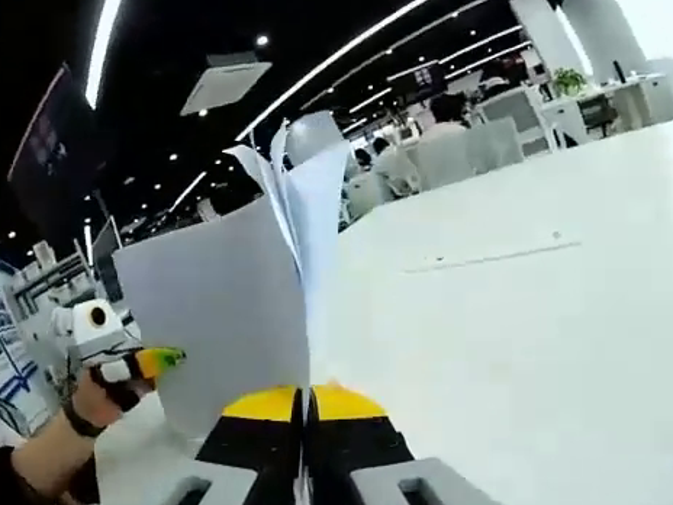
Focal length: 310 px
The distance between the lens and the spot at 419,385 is 258 mm.
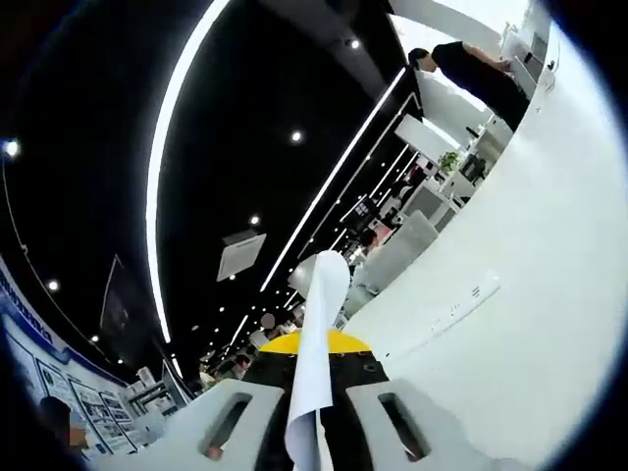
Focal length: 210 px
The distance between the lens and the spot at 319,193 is 4426 mm.
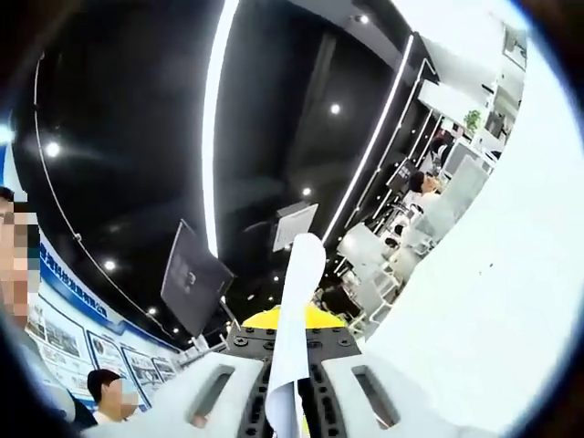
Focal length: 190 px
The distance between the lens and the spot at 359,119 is 3167 mm.
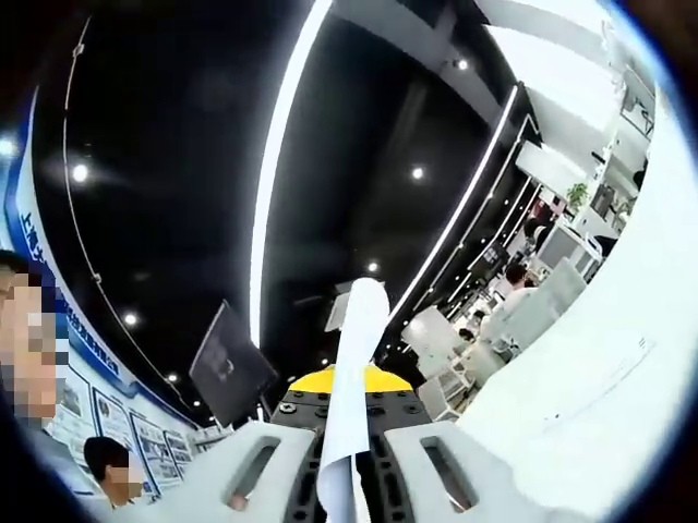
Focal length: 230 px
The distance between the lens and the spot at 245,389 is 728 mm.
